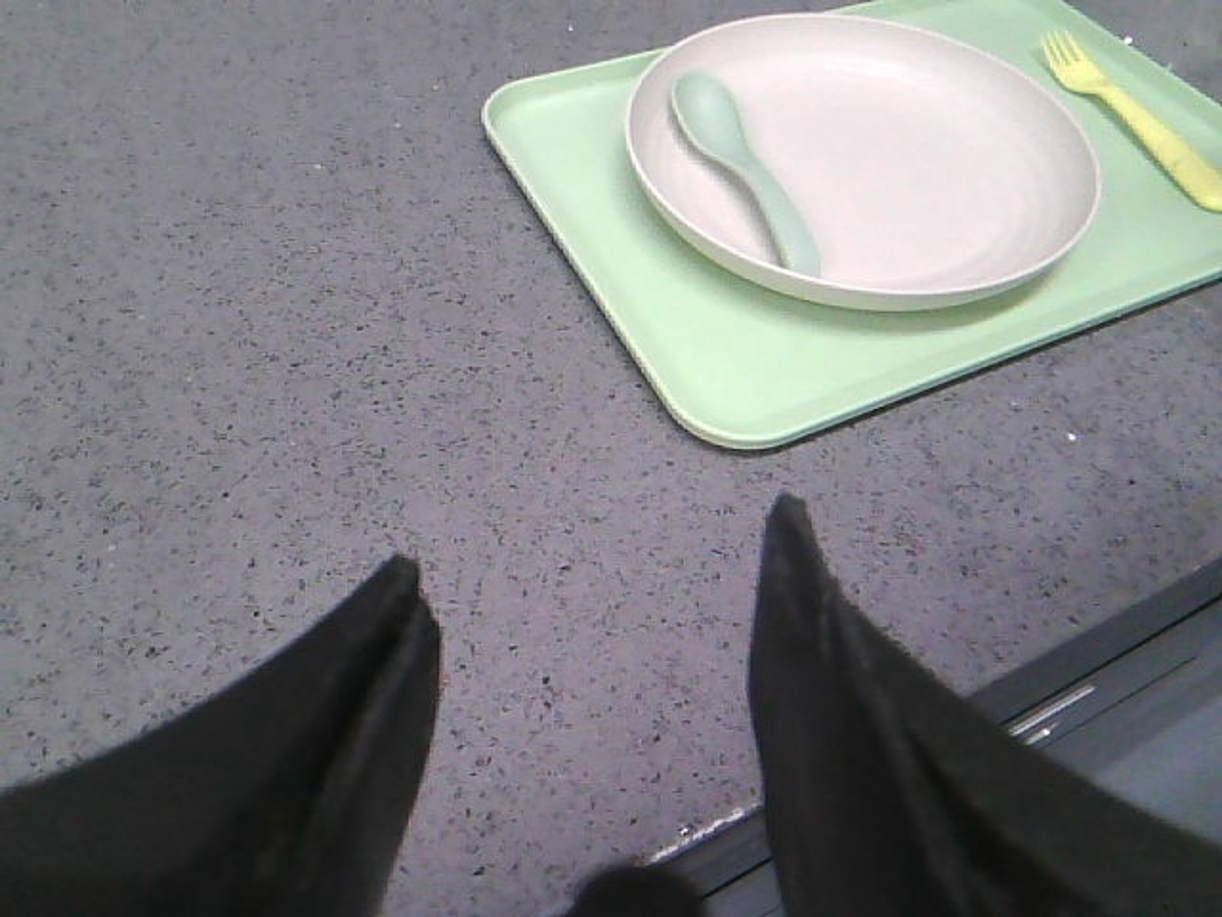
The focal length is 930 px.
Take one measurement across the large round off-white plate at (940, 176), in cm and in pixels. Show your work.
Actual span ≈ 21.7 cm
Edges: (626, 116), (1094, 210)
Span in pixels = √((1094 - 626)² + (210 - 116)²) = 477 px
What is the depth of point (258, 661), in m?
0.302
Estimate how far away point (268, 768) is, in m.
0.072
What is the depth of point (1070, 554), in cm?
33.9
